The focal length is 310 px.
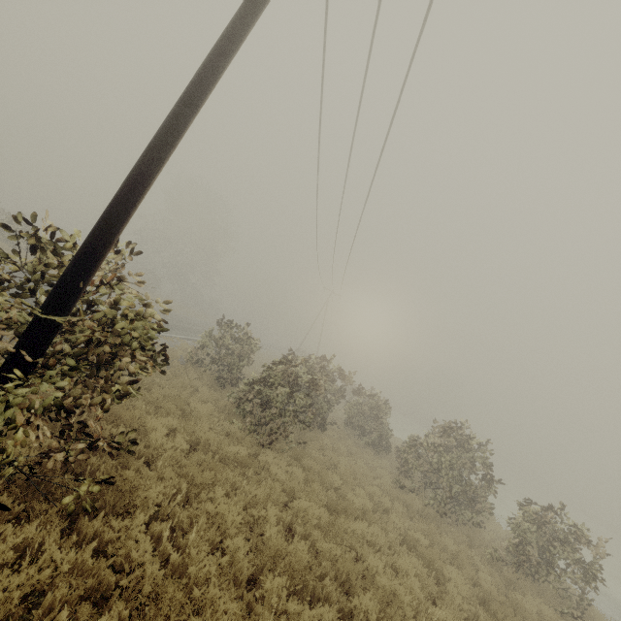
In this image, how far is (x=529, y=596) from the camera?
26.7 feet

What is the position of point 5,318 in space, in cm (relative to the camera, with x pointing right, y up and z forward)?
(-321, -9, 326)

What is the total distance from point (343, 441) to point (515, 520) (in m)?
6.83

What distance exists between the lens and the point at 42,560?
321cm

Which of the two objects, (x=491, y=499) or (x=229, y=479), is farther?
(x=491, y=499)

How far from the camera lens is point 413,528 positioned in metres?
9.43

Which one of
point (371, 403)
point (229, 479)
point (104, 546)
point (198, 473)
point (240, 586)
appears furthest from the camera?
point (371, 403)

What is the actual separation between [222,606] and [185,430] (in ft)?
16.0

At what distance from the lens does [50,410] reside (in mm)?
4289

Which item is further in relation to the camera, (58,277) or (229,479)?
(229,479)

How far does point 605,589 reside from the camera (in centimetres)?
1563

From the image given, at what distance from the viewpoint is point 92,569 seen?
3.68m

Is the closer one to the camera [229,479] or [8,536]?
[8,536]

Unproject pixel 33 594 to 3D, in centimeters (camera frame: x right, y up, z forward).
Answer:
(-302, -309, 338)

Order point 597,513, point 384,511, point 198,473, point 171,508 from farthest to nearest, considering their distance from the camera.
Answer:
point 597,513 → point 384,511 → point 198,473 → point 171,508

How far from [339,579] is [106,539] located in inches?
153

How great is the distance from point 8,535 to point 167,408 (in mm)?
5059

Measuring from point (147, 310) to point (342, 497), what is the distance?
8084 millimetres

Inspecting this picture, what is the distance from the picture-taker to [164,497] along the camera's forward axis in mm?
5223

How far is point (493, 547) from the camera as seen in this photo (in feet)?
32.5

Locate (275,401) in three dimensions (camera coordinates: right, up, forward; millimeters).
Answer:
(-1142, -2926, 10016)

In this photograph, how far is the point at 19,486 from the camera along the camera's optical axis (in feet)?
14.0

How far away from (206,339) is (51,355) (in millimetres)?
11044
